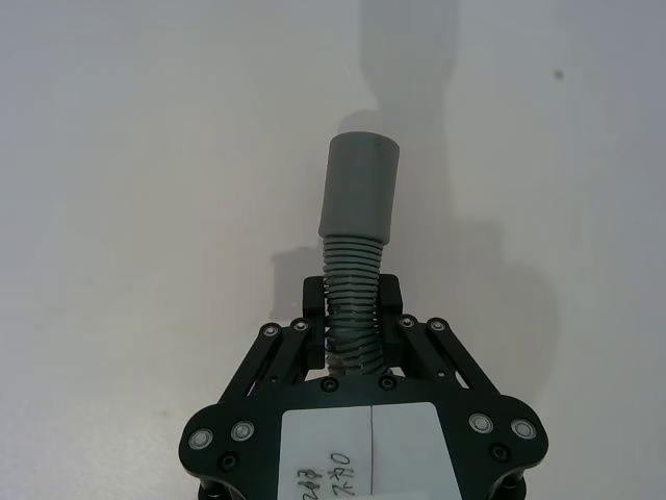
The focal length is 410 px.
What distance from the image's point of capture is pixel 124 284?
200mm

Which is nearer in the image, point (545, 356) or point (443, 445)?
point (443, 445)

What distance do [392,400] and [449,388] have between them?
0.017 meters

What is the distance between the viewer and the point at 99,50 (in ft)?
0.639

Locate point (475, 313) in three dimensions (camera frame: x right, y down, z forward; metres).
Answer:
(0.069, 0.030, 0.197)

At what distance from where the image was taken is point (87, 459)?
0.664 ft

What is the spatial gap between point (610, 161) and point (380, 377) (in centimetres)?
15.9

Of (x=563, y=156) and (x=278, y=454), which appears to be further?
(x=563, y=156)

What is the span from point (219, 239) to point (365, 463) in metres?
0.131

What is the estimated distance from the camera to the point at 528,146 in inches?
7.58

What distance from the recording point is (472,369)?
135 millimetres

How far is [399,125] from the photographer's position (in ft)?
0.633

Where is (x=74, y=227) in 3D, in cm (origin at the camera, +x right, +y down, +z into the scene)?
(-12.6, -1.1, 19.9)

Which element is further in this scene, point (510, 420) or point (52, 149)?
point (52, 149)

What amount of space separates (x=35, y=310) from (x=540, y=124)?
0.261 metres

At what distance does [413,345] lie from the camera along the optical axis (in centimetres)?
14.5

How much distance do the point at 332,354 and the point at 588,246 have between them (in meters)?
0.134

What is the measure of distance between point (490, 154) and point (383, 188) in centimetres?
6.3

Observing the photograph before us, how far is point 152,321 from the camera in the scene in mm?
201

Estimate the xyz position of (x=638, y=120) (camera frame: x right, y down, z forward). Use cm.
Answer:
(14.5, -6.1, 19.1)

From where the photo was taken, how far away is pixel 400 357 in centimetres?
15.4
